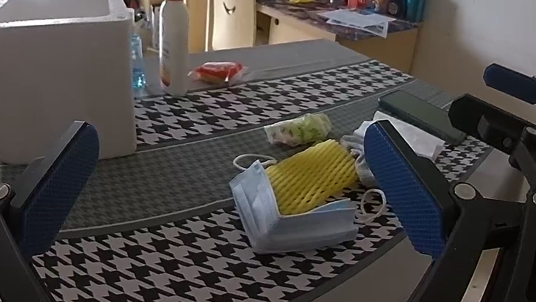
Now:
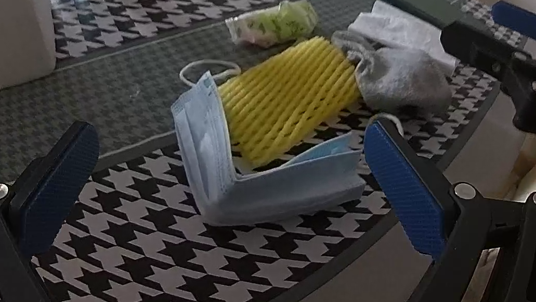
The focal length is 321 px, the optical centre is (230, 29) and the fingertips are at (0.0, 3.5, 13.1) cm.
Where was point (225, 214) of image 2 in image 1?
[271, 242]
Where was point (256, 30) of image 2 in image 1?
[286, 134]
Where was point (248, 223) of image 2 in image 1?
[282, 251]
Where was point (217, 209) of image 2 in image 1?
[266, 238]
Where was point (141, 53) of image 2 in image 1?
[202, 146]
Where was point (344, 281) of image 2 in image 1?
[345, 289]
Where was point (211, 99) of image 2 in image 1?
[261, 176]
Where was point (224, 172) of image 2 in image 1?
[272, 215]
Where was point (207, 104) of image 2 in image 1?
[258, 179]
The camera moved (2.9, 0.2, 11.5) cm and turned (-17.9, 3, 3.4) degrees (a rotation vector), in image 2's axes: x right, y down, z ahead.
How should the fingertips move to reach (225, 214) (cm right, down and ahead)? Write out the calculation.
In image 1: (271, 242)
Lens distortion: too large to triangulate
Depth by eye ~ 14.0 cm
Right of the camera ~ -0.3 cm
Down from the camera ~ 9.1 cm
From the fingertips = (right, down, depth) - fingertips = (-0.3, 9.1, 14.0) - (0.0, 3.5, 13.1) = (-0.3, 5.6, 0.9) cm
Between the fingers? no
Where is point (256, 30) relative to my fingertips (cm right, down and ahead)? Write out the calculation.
In image 1: (286, 134)
Lens distortion: too large to triangulate
Depth by eye ~ 28.1 cm
Right of the camera = (x - centre x) * depth / focal length = (256 - 230) * 28.1 / 321 = 2.3 cm
Down from the camera = (y - centre y) * depth / focal length = (30 - 29) * 28.1 / 321 = 0.1 cm
From the fingertips = (right, down, depth) - fingertips = (2.3, 0.1, 28.1) - (0.0, 3.5, 13.1) = (2.3, -3.4, 15.0) cm
Between the fingers? no
